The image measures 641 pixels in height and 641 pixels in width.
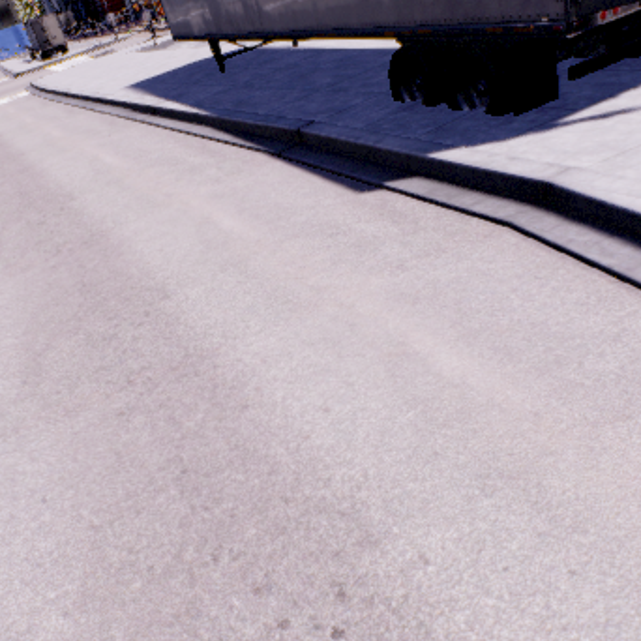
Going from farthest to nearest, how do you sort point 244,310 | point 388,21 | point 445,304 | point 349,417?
point 388,21 → point 244,310 → point 445,304 → point 349,417

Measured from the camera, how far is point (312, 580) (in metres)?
2.87

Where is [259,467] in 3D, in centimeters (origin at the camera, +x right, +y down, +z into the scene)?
(-38, 88, 357)

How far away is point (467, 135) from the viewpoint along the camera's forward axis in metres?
6.82

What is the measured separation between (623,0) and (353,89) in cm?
510

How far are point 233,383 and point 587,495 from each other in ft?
7.75

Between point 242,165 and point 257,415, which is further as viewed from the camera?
point 242,165

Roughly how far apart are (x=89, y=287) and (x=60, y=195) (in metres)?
4.67

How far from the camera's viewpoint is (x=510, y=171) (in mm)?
5644

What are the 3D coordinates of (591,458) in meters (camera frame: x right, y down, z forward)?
(1.32, 0.68, 3.15)

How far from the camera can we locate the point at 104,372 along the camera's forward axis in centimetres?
489

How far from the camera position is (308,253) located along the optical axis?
19.3 feet

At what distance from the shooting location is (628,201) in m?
4.66

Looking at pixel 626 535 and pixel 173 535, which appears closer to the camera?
pixel 626 535

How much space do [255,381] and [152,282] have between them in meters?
2.44

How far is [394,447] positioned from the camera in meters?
3.48

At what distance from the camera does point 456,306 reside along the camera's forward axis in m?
4.54

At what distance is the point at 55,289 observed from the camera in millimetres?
6654

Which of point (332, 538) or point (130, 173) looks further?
point (130, 173)

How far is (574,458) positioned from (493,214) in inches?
112

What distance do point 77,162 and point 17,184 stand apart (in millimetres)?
1321

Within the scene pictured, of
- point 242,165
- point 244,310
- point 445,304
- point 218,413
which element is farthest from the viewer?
point 242,165

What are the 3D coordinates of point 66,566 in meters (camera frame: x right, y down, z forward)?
(-1.43, 1.37, 3.23)
